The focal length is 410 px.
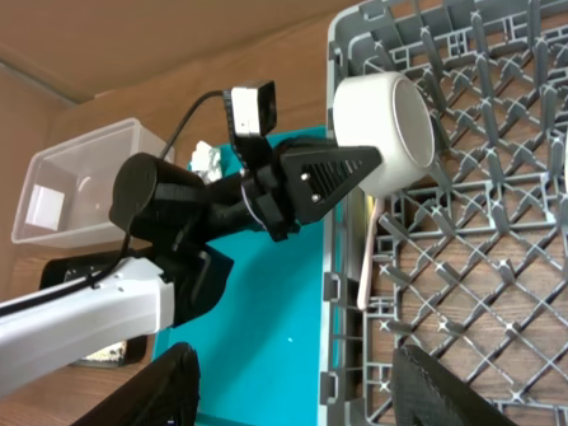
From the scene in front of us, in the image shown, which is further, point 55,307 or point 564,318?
point 564,318

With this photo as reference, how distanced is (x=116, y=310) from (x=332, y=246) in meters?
0.211

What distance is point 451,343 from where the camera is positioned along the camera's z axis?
420 millimetres

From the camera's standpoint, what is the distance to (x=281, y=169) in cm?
34.7

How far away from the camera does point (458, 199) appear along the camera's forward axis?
0.458 meters

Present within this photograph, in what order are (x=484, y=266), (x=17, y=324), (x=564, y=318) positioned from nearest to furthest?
(x=17, y=324) → (x=564, y=318) → (x=484, y=266)

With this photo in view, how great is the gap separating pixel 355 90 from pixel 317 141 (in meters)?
0.054

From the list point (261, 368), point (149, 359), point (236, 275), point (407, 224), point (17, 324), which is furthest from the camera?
point (149, 359)

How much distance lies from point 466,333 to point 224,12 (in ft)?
1.998

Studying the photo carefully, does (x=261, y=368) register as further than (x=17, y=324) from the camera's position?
Yes

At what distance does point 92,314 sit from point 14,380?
0.065 m

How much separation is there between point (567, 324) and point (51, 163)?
0.890 meters

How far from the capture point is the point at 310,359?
501 millimetres

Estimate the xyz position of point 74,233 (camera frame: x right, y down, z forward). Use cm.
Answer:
(-34.7, 3.4, 68.9)

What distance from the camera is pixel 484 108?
0.392 metres

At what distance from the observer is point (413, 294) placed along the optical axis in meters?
0.454

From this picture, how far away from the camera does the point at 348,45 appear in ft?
1.739

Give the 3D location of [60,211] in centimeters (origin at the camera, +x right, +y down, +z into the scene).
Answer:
(-46.2, -0.3, 86.0)

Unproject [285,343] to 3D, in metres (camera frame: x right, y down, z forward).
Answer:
(0.002, 0.167, 0.524)

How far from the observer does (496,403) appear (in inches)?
14.87

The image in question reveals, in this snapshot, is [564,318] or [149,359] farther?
[149,359]

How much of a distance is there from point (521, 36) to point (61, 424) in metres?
0.897

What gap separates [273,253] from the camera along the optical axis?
1.888ft
